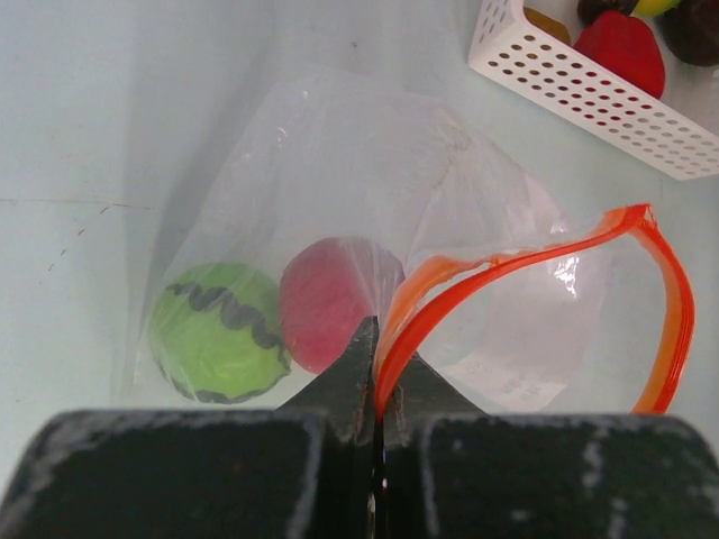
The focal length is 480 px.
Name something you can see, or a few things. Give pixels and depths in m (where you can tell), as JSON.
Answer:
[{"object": "green striped ball", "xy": [214, 346], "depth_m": 0.283}, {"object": "clear zip-top bag", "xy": [357, 181]}, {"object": "red ball", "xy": [331, 301], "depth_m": 0.266}, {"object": "zipper", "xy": [546, 255]}, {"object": "red fruit", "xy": [618, 51], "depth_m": 0.382}, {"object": "basket", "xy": [639, 119], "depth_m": 0.389}]

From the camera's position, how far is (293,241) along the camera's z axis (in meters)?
0.345

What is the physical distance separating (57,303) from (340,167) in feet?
0.665

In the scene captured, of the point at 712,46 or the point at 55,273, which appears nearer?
the point at 55,273

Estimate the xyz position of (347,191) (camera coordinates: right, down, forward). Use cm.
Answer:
(-0.8, -5.8, 35.9)

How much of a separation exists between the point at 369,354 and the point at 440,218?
0.274 metres

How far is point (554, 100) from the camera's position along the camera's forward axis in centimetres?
40.0

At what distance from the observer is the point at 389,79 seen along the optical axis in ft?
1.245

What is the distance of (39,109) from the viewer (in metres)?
0.304

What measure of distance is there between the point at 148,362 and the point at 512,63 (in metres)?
0.339

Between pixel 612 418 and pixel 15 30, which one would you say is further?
pixel 15 30

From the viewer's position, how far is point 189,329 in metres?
0.290

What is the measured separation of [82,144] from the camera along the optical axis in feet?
1.016

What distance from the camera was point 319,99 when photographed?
0.361m

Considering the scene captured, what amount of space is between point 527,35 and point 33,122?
12.89 inches

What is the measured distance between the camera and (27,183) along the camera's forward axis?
0.982ft

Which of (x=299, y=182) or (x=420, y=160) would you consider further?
(x=420, y=160)

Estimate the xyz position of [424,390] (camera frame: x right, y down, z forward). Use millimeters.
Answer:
(12, 23, 90)
